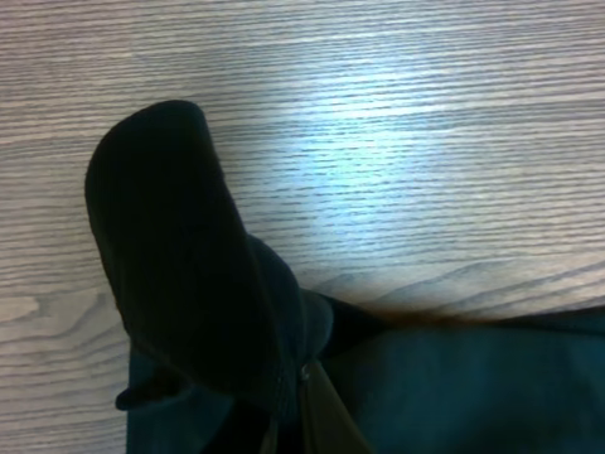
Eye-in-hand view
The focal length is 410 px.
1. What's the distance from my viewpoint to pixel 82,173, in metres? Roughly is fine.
0.23
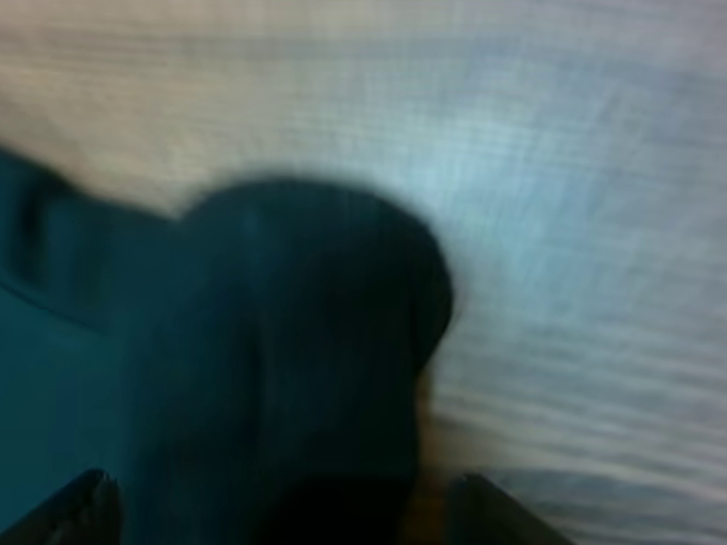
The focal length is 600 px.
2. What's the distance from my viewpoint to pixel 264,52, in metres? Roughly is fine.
0.16
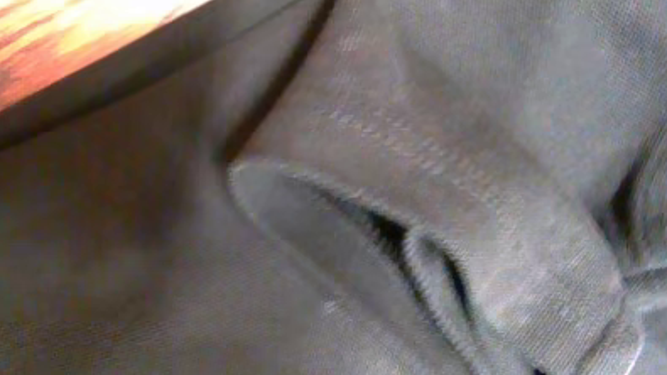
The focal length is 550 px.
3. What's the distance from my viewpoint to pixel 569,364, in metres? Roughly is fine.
0.14
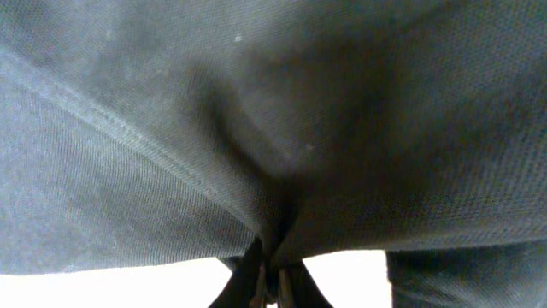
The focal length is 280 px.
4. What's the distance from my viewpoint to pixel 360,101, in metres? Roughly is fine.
0.10
